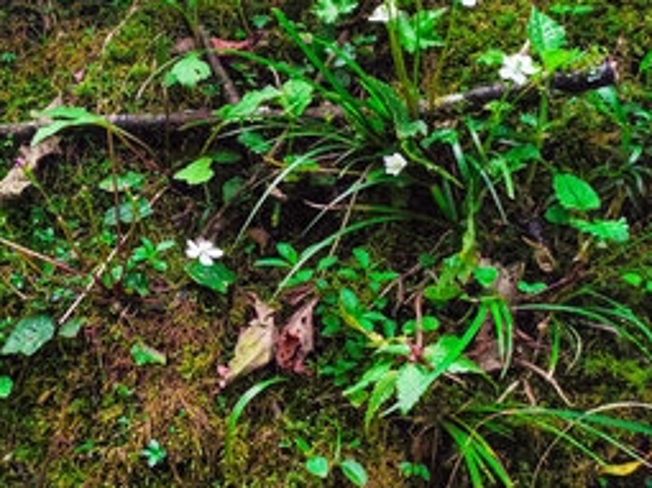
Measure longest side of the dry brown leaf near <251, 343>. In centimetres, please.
4.4 cm
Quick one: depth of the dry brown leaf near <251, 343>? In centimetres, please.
37.6 cm
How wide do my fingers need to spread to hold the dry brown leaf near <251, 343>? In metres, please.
0.020 m
